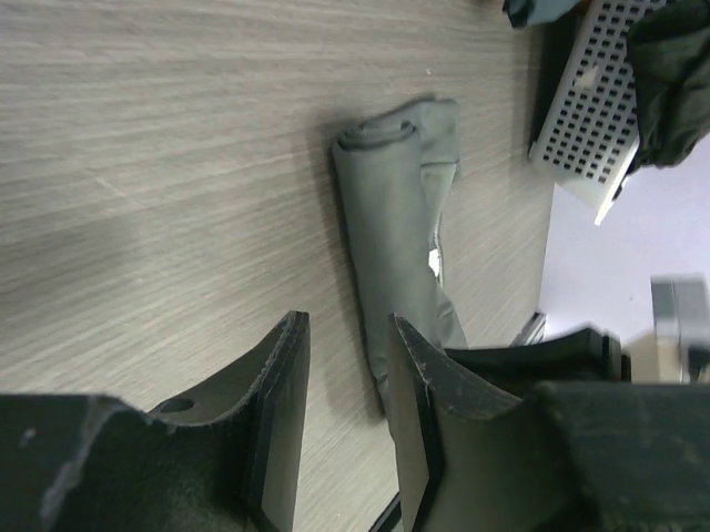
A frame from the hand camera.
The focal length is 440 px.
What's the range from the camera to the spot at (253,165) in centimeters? 20.4 centimetres
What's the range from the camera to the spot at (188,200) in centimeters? 18.0 centimetres
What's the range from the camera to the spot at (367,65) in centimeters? 25.6 centimetres
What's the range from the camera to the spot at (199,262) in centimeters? 19.0 centimetres
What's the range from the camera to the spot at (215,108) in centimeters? 18.2 centimetres
